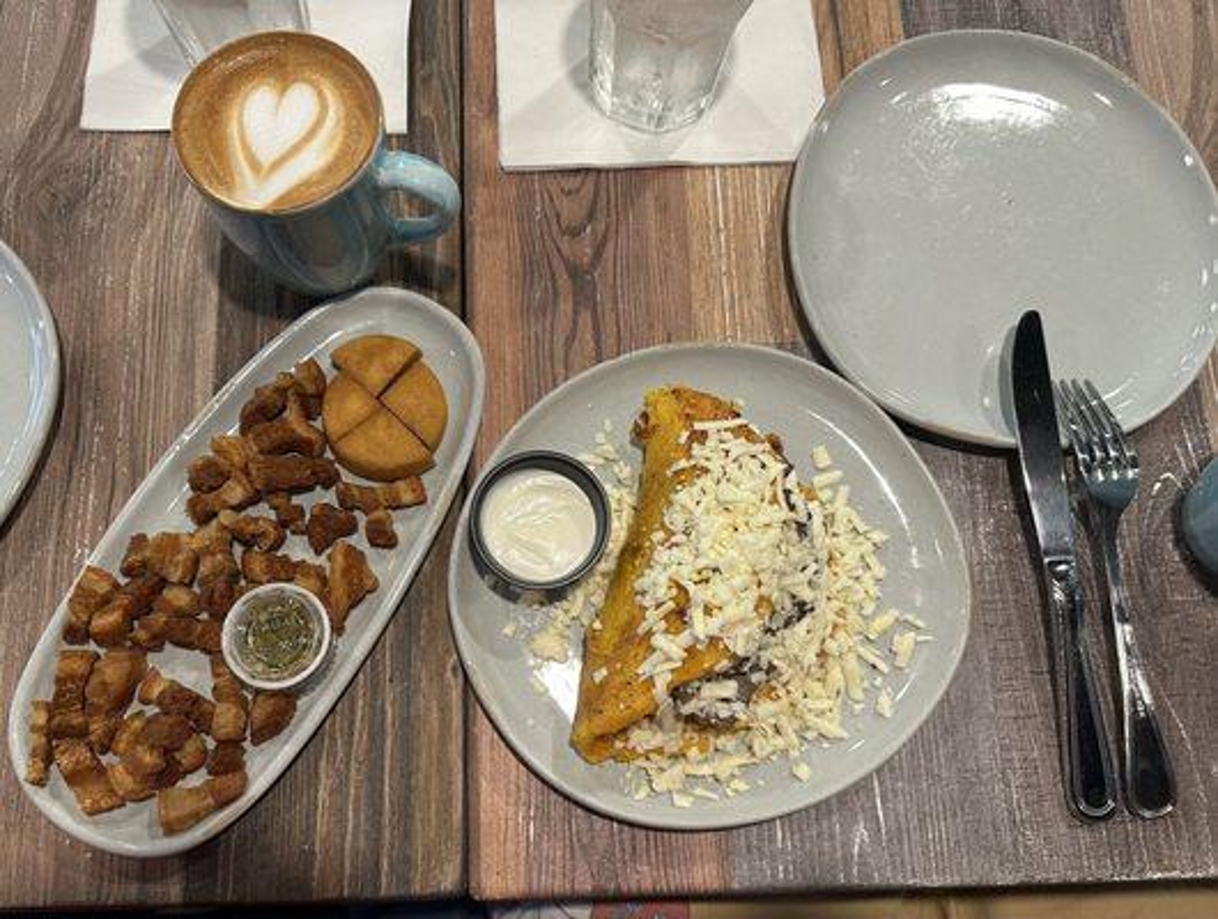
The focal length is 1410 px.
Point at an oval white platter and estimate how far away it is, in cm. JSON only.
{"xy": [171, 518], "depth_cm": 64.4}
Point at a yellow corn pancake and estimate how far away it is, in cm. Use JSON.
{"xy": [633, 561], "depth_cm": 62.0}
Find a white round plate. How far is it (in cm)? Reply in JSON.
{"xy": [803, 428], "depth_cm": 67.1}
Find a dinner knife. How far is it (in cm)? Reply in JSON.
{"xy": [1058, 577], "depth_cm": 64.6}
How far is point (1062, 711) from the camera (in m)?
0.637
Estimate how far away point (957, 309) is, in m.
0.692
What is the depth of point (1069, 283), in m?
0.699
